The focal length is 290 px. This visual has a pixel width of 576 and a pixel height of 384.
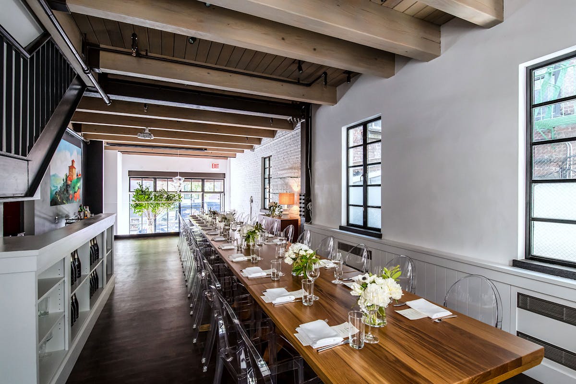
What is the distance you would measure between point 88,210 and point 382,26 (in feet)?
20.5

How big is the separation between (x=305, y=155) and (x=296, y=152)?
570 millimetres

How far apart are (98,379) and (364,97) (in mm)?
4327

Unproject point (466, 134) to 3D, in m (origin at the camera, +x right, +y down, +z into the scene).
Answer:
(1.70, -0.55, 2.78)

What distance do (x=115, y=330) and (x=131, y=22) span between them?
3.13m

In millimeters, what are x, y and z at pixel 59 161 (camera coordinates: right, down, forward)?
(-4183, -559, 5328)

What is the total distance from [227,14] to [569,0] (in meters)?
2.67

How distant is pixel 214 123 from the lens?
5.86 m

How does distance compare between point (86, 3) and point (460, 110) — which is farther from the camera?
point (460, 110)

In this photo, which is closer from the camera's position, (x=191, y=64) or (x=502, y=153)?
(x=502, y=153)

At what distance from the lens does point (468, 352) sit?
1.38m

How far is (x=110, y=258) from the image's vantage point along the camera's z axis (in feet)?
16.3

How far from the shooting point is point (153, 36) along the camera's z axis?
3213mm

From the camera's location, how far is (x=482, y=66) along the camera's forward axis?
2662mm

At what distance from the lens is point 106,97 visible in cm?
400

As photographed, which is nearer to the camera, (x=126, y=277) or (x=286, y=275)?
(x=286, y=275)

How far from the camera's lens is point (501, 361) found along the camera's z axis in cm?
130

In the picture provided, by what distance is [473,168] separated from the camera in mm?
2721

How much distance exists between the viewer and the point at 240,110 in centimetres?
496

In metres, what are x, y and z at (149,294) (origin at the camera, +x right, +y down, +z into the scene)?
(-2.10, 1.55, 4.39)

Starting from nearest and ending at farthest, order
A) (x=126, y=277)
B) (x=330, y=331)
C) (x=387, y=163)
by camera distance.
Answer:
1. (x=330, y=331)
2. (x=387, y=163)
3. (x=126, y=277)

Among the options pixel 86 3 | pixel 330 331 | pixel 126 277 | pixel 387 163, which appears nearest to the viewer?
pixel 330 331

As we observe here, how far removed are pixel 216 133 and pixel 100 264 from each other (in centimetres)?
350
